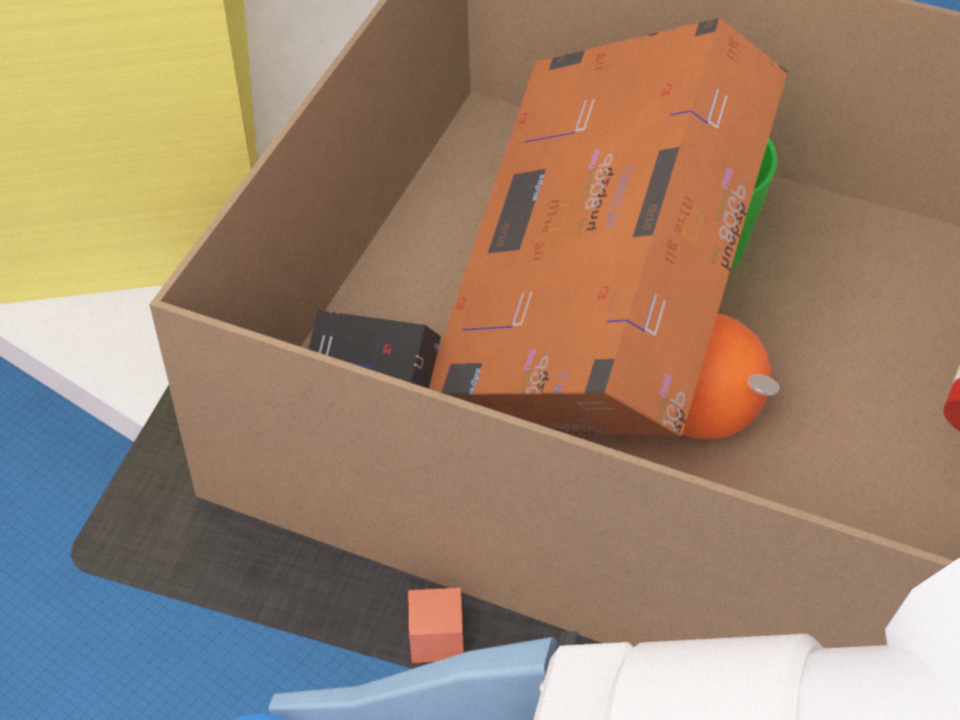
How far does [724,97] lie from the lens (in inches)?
38.17

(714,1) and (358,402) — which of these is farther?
(714,1)

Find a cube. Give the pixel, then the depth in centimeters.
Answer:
(435, 624), 94.8 centimeters

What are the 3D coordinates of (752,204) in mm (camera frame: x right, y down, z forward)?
(171, -98, 1095)

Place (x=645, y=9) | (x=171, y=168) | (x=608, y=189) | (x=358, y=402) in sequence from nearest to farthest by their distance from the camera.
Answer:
(x=358, y=402), (x=608, y=189), (x=171, y=168), (x=645, y=9)

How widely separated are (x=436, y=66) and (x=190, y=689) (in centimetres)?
98.7

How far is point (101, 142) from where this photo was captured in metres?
1.059

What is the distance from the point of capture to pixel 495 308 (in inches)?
39.93

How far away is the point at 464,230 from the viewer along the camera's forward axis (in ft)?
3.876

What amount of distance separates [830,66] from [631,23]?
0.448 feet

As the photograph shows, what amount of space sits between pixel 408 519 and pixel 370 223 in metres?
0.273

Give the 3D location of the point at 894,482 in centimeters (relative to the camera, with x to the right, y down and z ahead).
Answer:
(24.6, 7.3, 103.5)

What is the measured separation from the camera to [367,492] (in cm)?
96.0

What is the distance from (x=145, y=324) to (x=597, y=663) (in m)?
0.692

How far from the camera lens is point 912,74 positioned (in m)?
1.101

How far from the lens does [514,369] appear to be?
38.42 inches

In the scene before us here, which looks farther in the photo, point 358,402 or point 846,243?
point 846,243

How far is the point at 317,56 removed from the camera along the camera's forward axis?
4.301ft
